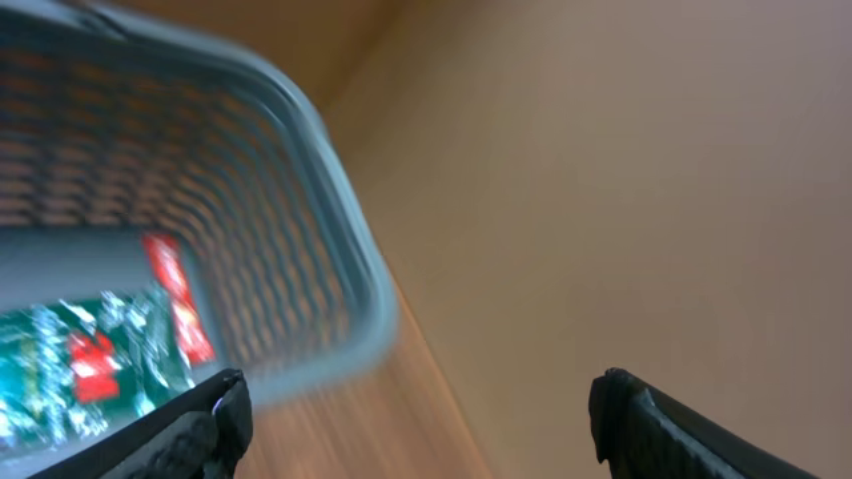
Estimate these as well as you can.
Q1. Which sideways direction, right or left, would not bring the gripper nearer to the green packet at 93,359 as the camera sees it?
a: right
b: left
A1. a

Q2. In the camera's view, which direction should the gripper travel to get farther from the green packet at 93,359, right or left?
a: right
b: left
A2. a

